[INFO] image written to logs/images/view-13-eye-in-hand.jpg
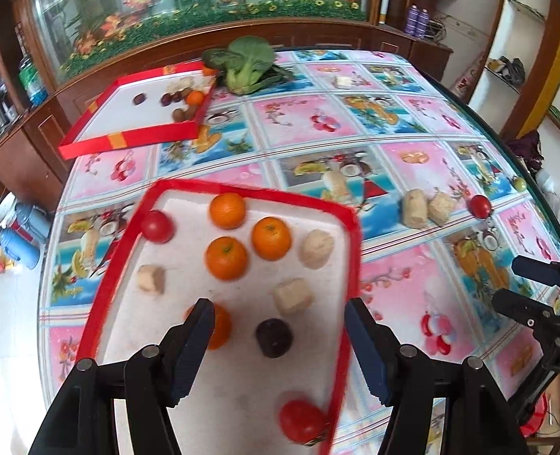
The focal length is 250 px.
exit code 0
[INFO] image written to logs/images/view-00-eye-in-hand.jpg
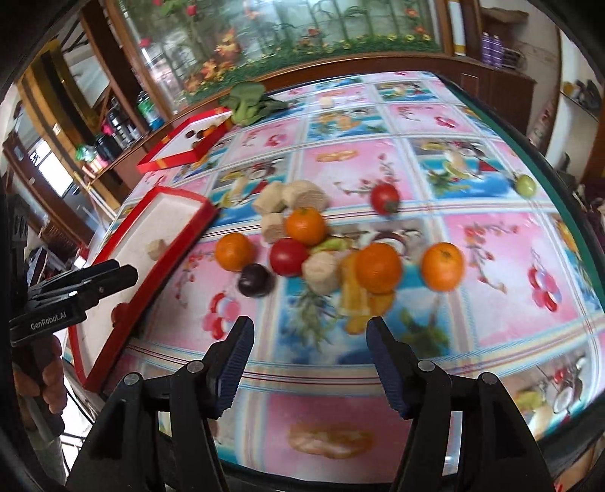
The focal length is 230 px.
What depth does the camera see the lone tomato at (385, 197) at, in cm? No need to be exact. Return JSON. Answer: {"value_cm": 19}
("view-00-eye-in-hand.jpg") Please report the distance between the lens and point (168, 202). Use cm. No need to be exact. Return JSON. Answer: {"value_cm": 34}
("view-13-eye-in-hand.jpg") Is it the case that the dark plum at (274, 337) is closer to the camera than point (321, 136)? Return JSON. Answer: {"value": true}
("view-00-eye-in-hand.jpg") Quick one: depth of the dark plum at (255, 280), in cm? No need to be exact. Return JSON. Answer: {"value_cm": 18}
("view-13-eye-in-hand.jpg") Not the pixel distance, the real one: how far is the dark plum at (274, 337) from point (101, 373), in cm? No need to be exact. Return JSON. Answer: {"value_cm": 12}
